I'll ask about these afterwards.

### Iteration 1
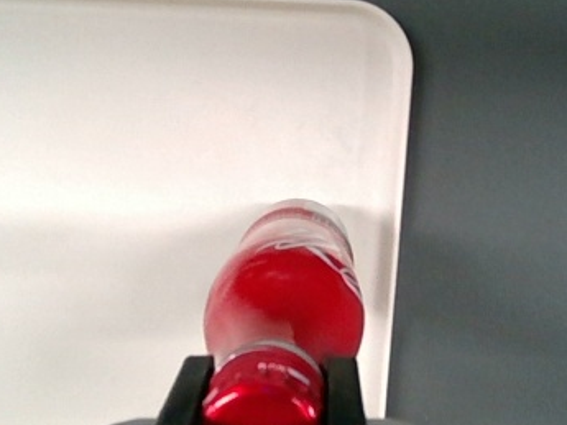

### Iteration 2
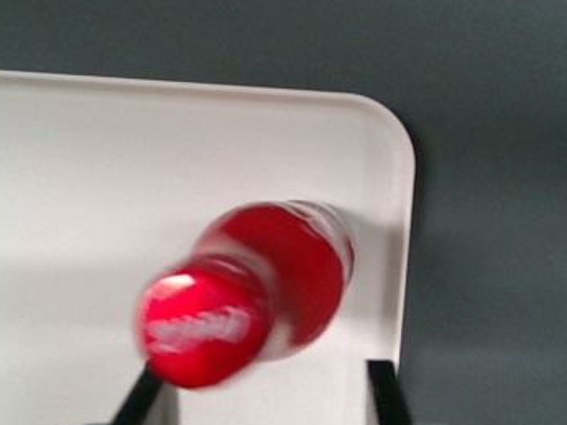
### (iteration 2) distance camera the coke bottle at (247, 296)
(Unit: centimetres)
13.2

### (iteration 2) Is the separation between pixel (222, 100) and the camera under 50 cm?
yes

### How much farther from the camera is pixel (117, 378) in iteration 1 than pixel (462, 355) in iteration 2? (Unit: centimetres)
5.3

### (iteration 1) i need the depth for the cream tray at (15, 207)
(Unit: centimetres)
36.0

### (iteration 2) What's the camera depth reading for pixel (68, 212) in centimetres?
32.9

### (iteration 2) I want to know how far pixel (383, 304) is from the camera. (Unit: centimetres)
31.3

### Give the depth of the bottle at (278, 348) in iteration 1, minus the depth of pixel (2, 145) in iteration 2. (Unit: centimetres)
-19.1

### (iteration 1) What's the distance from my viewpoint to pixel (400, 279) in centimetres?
34.3

